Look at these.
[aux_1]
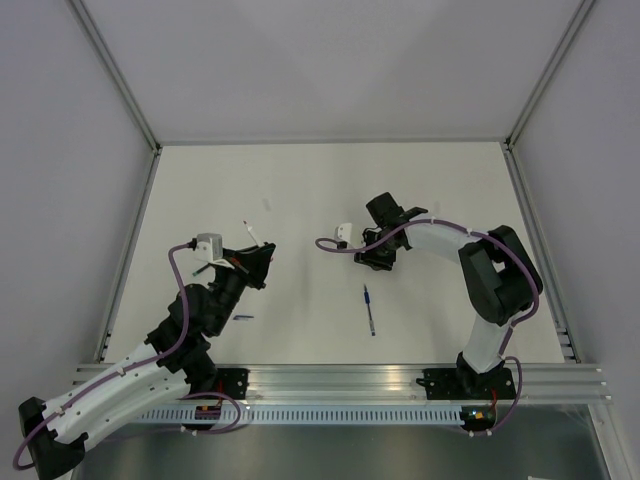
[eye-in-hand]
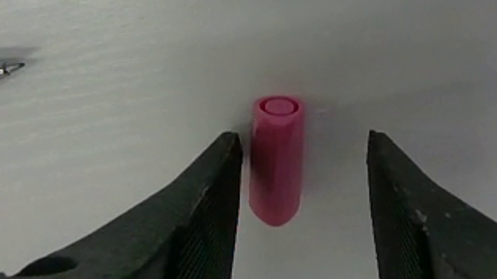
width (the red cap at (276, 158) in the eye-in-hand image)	1.3 cm.
